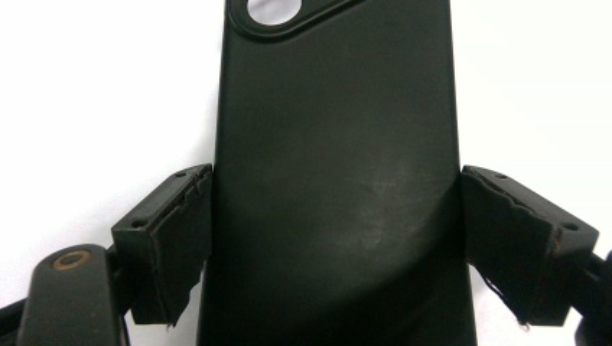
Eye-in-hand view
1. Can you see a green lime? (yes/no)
No
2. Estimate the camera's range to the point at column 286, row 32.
4.3 inches
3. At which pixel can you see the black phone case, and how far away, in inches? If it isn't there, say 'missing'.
column 335, row 166, 3.8 inches
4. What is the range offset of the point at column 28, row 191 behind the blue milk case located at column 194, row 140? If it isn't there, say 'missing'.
missing
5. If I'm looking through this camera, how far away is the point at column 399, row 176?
3.7 inches
